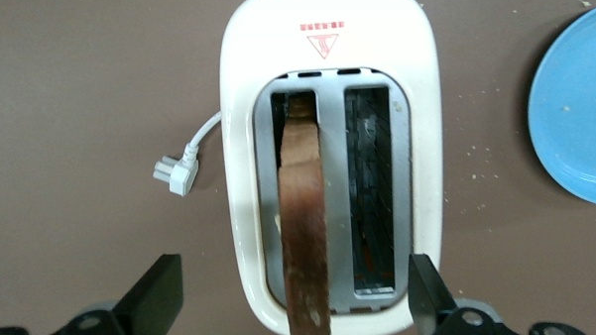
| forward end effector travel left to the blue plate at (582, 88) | 21 cm |
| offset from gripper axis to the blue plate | 26 cm right, then 7 cm up |
